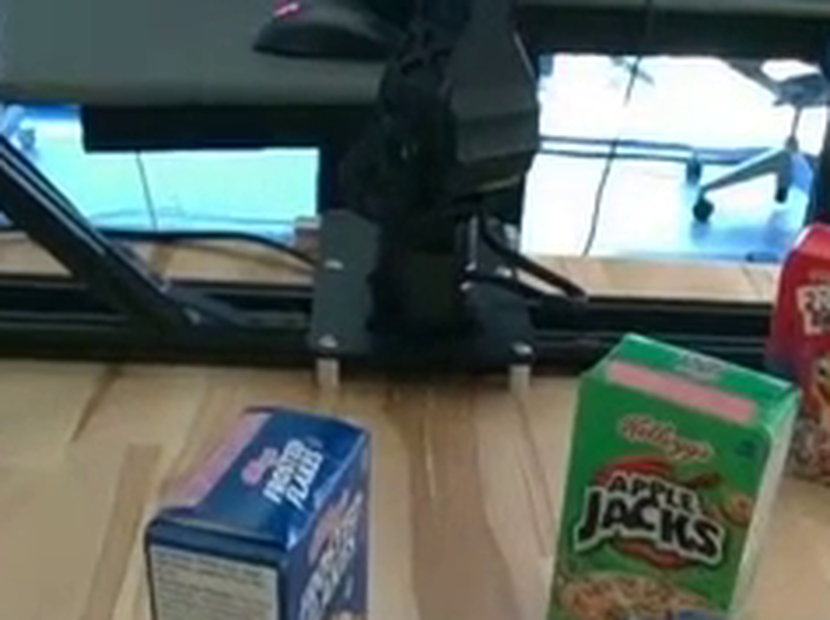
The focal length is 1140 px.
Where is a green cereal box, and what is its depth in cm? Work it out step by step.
Pixel: (684, 432)
Edge pixels: (569, 479), (762, 527)
Apparent size = √((762 - 569)² + (527 - 479)²) = 199 px
Actual size ≈ 7.4 cm
Distance from the camera = focal length × actual size / apparent size = 1140 × 7.4 / 199 = 42.4 cm
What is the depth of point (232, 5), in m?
1.087
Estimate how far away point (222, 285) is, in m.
0.681
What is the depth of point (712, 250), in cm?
314.4
